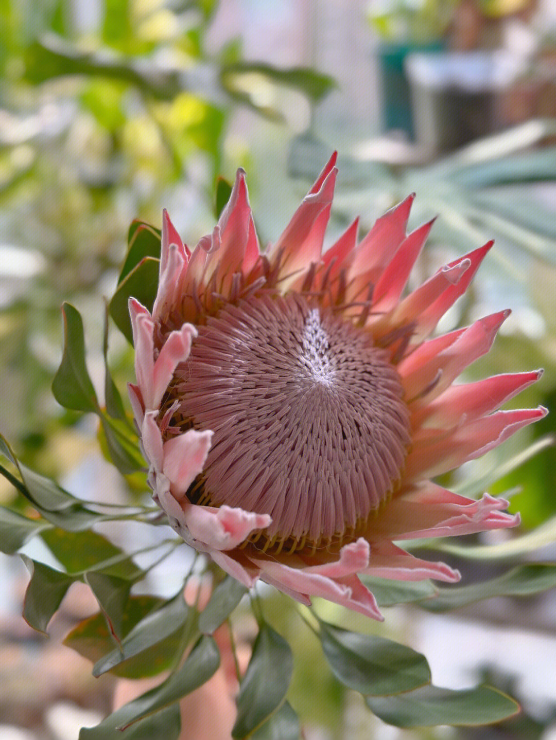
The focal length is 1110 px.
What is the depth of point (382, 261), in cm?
50.3
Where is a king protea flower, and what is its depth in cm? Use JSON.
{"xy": [314, 399], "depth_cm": 46.5}
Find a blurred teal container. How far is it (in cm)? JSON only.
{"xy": [398, 84], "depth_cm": 128.7}
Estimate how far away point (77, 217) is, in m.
0.960
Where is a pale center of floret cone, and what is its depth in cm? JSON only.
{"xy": [294, 419], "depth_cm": 46.1}
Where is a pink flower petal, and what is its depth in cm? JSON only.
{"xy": [438, 515], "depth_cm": 46.8}
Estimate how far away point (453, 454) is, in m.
0.478
